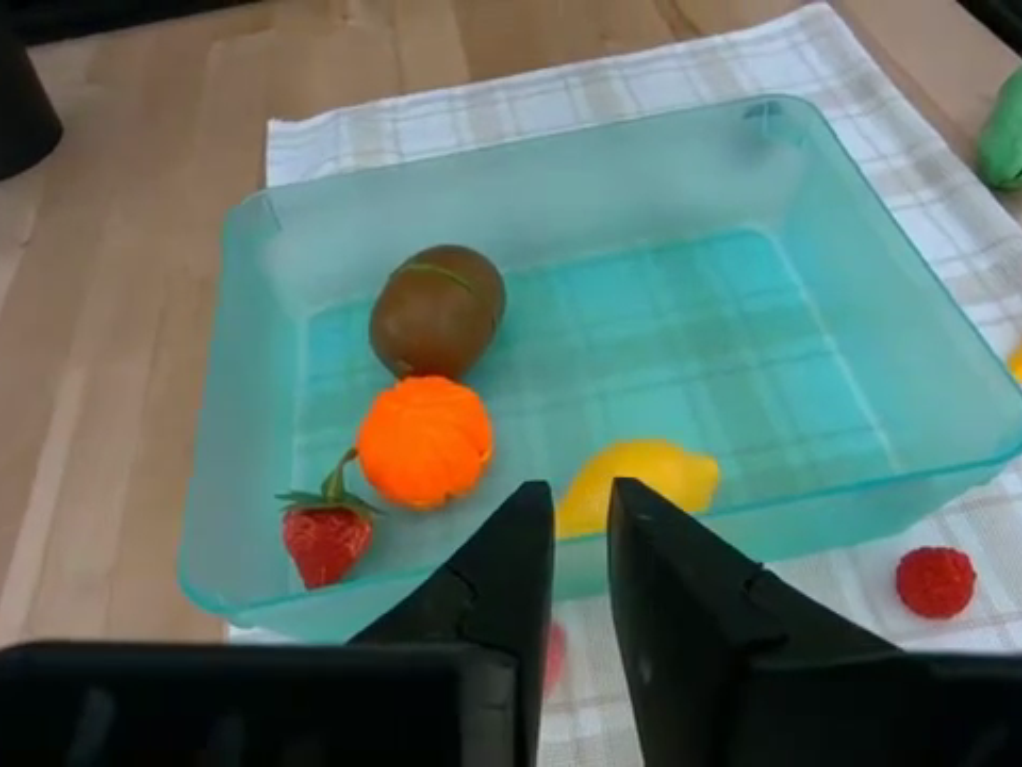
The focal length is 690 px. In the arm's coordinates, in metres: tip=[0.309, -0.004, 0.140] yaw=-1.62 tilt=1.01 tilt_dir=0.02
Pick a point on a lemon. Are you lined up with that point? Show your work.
Lemon: pixel (680, 471)
Where the gripper would land if it went straight down: (603, 721)
Gap right in the picture ≈ 0.031 m
Gap up in the picture ≈ 0.067 m
Picture right, in the arm's axes = (cos(yaw), sin(yaw)) = (cos(-1.62), sin(-1.62)) = (-0.049, -0.999)
Picture up, in the arm's axes = (-sin(yaw), cos(yaw)) = (0.999, -0.049)
Move = gap right * picture right + gap up * picture up = 0.031 * (-0.049, -0.999) + 0.067 * (0.999, -0.049) = (0.065, -0.034) m
Goal = tip + move = (0.309, -0.004) + (0.065, -0.034) = (0.374, -0.038) m
Length of the move = sqrt(0.065^2 + (-0.034)^2) = 0.073 m
Lined up (within 0.02 m)? 0.073 >= 0.02, so no
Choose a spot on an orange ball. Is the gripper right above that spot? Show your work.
Orange ball: pixel (424, 437)
Where the gripper would land if it went straight down: (603, 721)
Gap right in the picture ≈ -0.058 m
Gap up in the picture ≈ 0.090 m
Picture right, in the arm's axes = (cos(yaw), sin(yaw)) = (cos(-1.62), sin(-1.62)) = (-0.049, -0.999)
Picture up, in the arm's axes = (-sin(yaw), cos(yaw)) = (0.999, -0.049)
Move = gap right * picture right + gap up * picture up = -0.058 * (-0.049, -0.999) + 0.090 * (0.999, -0.049) = (0.093, 0.054) m
Goal = tip + move = (0.309, -0.004) + (0.093, 0.054) = (0.402, 0.050) m
Length of the move = sqrt(0.093^2 + 0.054^2) = 0.108 m
Lined up (within 0.02 m)? 0.108 >= 0.02, so no
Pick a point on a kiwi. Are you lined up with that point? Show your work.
Kiwi: pixel (439, 301)
Where the gripper would land if it went straight down: (603, 721)
Gap right in the picture ≈ -0.053 m
Gap up in the picture ≈ 0.148 m
Picture right, in the arm's axes = (cos(yaw), sin(yaw)) = (cos(-1.62), sin(-1.62)) = (-0.049, -0.999)
Picture up, in the arm's axes = (-sin(yaw), cos(yaw)) = (0.999, -0.049)
Move = gap right * picture right + gap up * picture up = -0.053 * (-0.049, -0.999) + 0.148 * (0.999, -0.049) = (0.150, 0.046) m
Goal = tip + move = (0.309, -0.004) + (0.150, 0.046) = (0.459, 0.042) m
Length of the move = sqrt(0.150^2 + 0.046^2) = 0.157 m
Lined up (within 0.02 m)? 0.157 >= 0.02, so no
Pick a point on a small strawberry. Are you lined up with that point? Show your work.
Small strawberry: pixel (326, 523)
Where the gripper would land if it went straight down: (603, 721)
Gap right in the picture ≈ -0.094 m
Gap up in the picture ≈ 0.063 m
Picture right, in the arm's axes = (cos(yaw), sin(yaw)) = (cos(-1.62), sin(-1.62)) = (-0.049, -0.999)
Picture up, in the arm's axes = (-sin(yaw), cos(yaw)) = (0.999, -0.049)
Move = gap right * picture right + gap up * picture up = -0.094 * (-0.049, -0.999) + 0.063 * (0.999, -0.049) = (0.068, 0.091) m
Goal = tip + move = (0.309, -0.004) + (0.068, 0.091) = (0.377, 0.087) m
Length of the move = sqrt(0.068^2 + 0.091^2) = 0.114 m
Lined up (within 0.02 m)? 0.114 >= 0.02, so no
